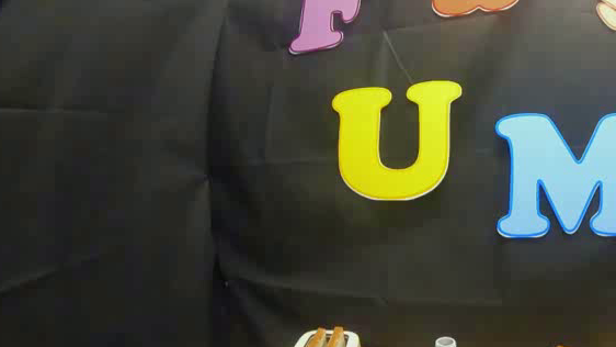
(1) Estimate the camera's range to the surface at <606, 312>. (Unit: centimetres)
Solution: I'd estimate 51.0 centimetres.
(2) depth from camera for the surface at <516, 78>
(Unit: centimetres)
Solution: That's 61.4 centimetres.
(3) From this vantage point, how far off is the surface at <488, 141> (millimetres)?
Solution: 643 millimetres, roughly.
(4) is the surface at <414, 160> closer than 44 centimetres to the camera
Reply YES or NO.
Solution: NO
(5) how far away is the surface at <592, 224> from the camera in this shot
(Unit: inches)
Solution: 21.0 inches from the camera.
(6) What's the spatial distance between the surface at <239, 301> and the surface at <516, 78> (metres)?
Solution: About 0.963 metres.
